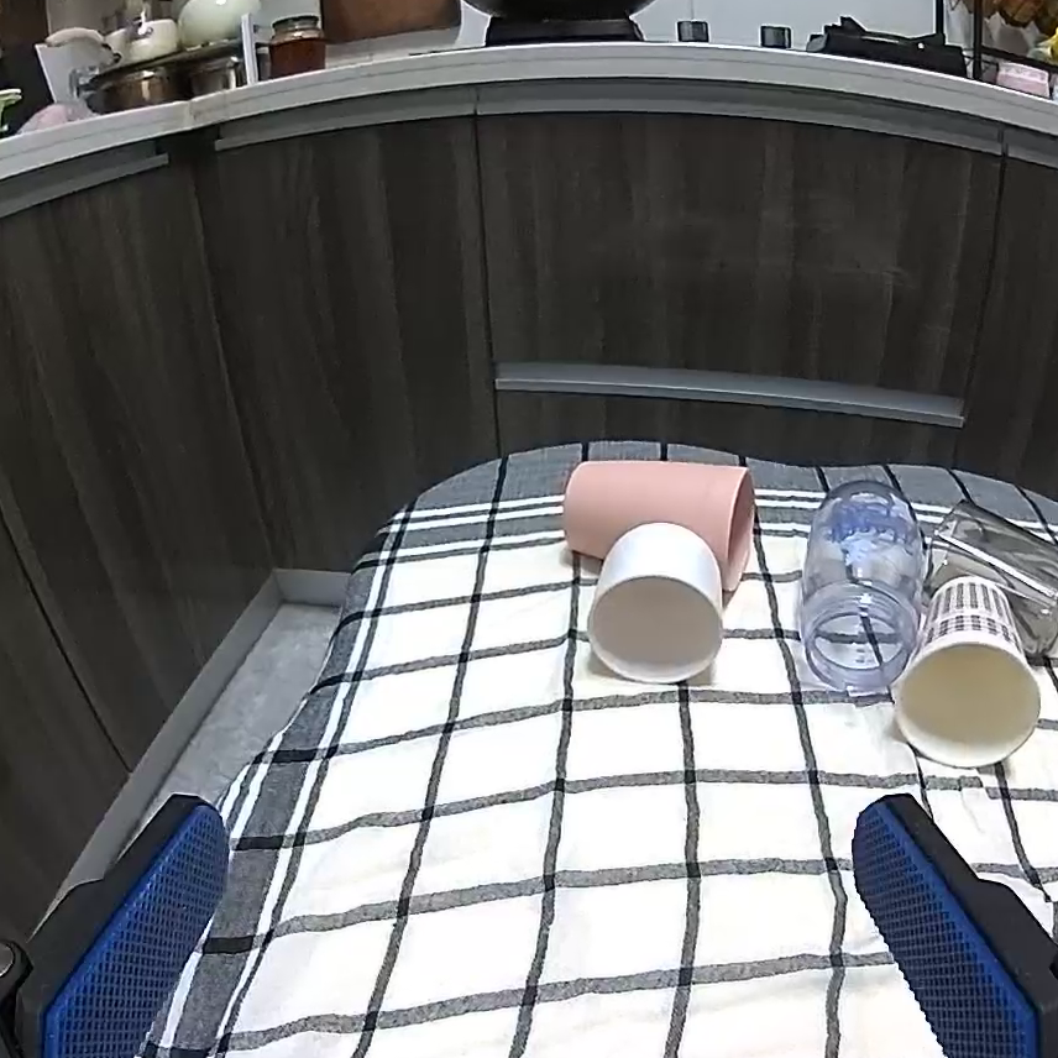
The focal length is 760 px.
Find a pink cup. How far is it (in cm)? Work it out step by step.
Position in the image: (613, 497)
Edges: (564, 514), (752, 531)
Size in the image = √((752 − 564)² + (531 − 514)²) = 189 px
Physical size ≈ 12.1 cm
Distance = focal length × physical size / size in the image = 760 × 12.1 / 189 = 48.7 cm
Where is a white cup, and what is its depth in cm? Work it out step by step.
Position in the image: (655, 608)
Edges: (655, 523), (655, 682)
Size in the image = 682 − 523 = 159 px
Physical size ≈ 8.4 cm
Distance = focal length × physical size / size in the image = 760 × 8.4 / 159 = 40.2 cm
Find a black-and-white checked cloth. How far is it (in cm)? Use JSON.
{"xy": [545, 1037], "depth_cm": 24.3}
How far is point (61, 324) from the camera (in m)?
0.647
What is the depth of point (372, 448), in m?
1.023
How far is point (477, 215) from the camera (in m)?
0.803
